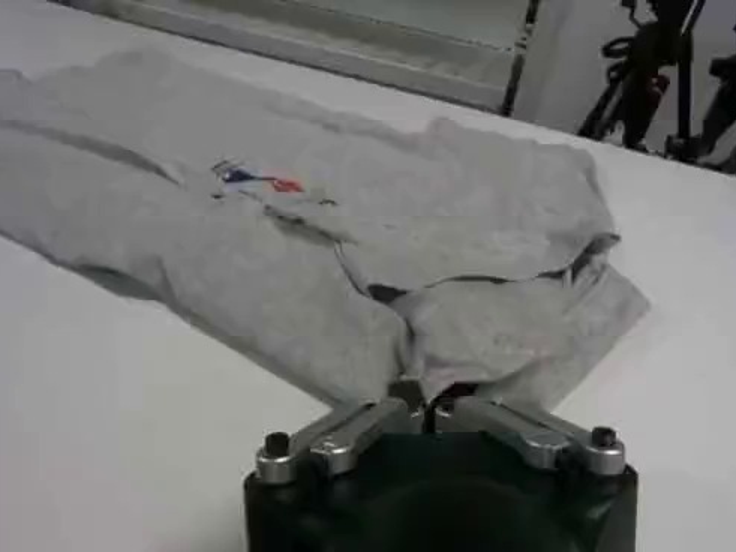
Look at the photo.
What is the depth value of the point at <657, 266>, in centimeters? Leave out the unit.

35.5

What distance is the point at <661, 455> from the camera at, in centimeters? Leave out the unit.

21.9

what is distance between the point at <657, 266> and the point at <562, 348>
(in centimeters) Leave out the unit.

15.0

Check which of the point at <664, 62> and the point at <562, 348> is farther from the camera.

point at <664, 62>

